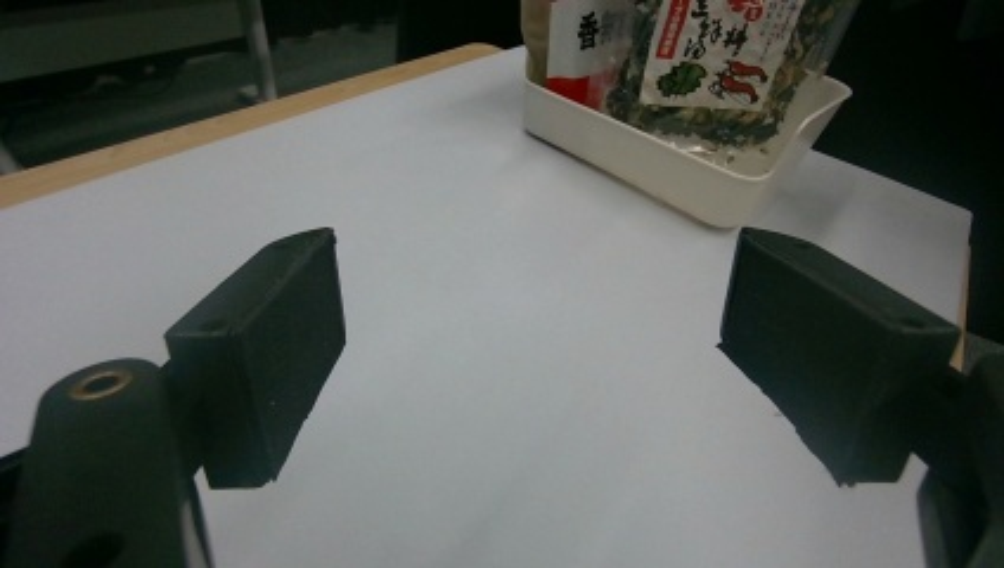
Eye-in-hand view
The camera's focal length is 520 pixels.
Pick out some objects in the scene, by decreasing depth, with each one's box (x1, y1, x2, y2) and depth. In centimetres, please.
seasoning packet: [523, 0, 857, 163]; 39.2 cm
white plastic tray: [523, 78, 850, 227]; 37.3 cm

